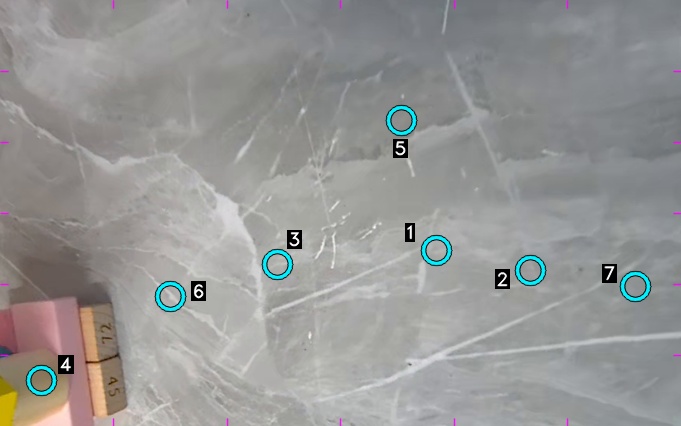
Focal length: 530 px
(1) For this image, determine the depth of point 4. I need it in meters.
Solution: Around 0.202 m.
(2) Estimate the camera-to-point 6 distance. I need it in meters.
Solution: Around 0.232 m.
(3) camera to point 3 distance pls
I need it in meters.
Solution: Around 0.216 m.
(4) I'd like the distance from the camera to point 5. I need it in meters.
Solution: Around 0.201 m.
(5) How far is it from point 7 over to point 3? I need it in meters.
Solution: Around 0.122 m.
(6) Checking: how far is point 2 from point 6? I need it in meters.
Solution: Around 0.148 m.
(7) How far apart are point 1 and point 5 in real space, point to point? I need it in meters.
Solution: Around 0.045 m.
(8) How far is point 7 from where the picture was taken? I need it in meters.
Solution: Around 0.179 m.
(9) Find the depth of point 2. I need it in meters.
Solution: Around 0.188 m.
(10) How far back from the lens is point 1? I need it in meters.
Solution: Around 0.197 m.
